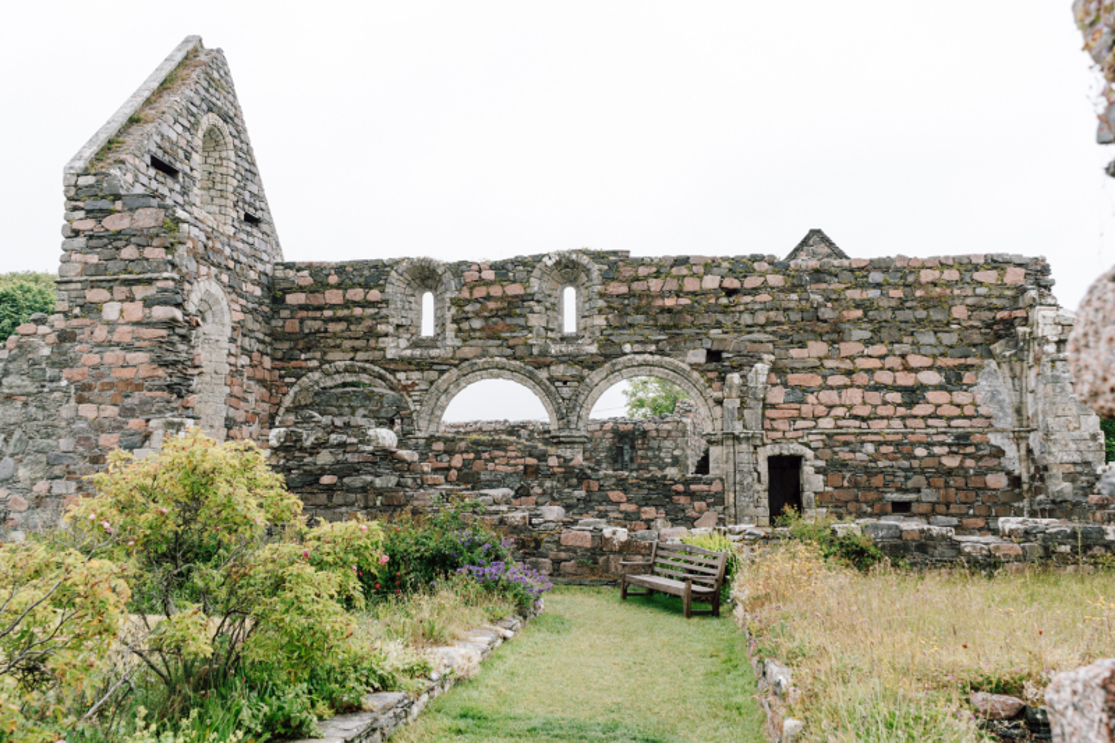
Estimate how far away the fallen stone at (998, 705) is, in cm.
415.2
